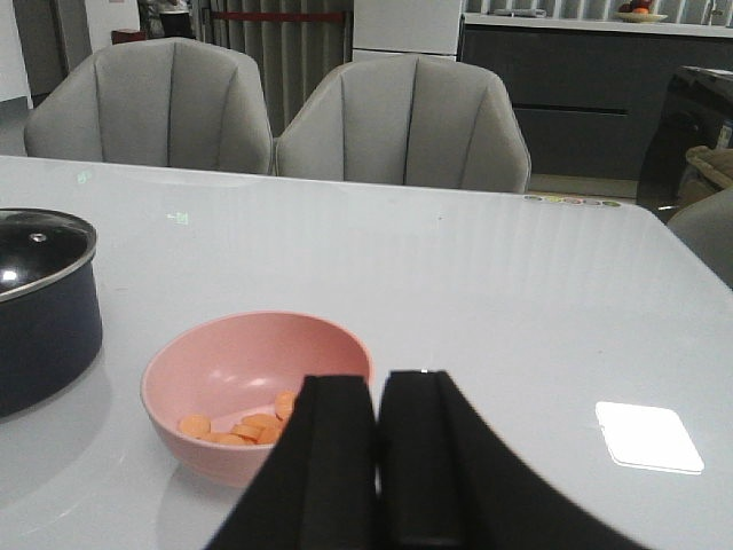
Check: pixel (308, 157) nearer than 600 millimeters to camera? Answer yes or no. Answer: No.
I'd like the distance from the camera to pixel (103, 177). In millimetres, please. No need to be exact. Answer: About 858 millimeters.
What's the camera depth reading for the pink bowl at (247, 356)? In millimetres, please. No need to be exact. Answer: About 404 millimeters.
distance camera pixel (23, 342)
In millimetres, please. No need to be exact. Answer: About 367 millimeters.
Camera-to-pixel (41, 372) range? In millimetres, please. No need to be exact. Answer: About 386 millimeters.
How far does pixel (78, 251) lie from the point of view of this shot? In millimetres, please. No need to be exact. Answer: About 459 millimeters.
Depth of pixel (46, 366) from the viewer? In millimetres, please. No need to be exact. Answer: About 387 millimeters.
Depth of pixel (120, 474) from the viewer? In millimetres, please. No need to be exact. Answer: About 343 millimeters.
